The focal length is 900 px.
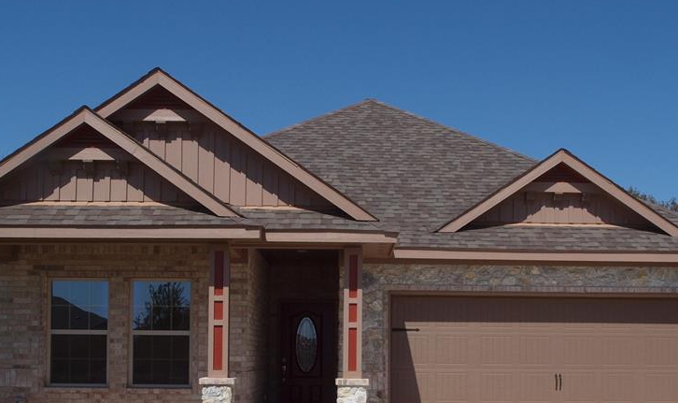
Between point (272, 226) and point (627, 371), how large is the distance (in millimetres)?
6268

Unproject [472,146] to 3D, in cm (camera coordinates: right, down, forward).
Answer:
(271, -112, 1825)

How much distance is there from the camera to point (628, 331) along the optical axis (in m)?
14.2

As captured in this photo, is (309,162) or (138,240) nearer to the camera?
(138,240)

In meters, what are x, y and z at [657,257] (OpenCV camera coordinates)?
(4.93, 0.86, 13.76)

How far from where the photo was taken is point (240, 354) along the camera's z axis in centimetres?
1340

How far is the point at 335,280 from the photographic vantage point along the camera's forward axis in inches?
673

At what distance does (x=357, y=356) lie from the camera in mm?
12491

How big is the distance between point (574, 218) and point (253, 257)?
5.32 meters

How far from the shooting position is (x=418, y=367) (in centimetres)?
1406

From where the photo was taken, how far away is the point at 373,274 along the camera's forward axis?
14.0 meters

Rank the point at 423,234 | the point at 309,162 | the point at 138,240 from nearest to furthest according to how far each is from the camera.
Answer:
the point at 138,240 → the point at 423,234 → the point at 309,162

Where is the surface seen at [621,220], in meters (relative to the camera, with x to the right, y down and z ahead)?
(4.68, 0.31, 14.79)

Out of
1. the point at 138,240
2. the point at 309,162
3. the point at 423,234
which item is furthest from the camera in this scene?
the point at 309,162

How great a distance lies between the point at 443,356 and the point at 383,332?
1.07 m

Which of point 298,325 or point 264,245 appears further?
point 298,325

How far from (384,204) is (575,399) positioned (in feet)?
14.7

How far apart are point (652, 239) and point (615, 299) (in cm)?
111

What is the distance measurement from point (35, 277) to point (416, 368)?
19.9ft

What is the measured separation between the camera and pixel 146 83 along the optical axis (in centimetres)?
1353

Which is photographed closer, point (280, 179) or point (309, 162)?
point (280, 179)

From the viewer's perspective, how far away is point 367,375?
1375cm

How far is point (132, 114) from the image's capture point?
13840 mm
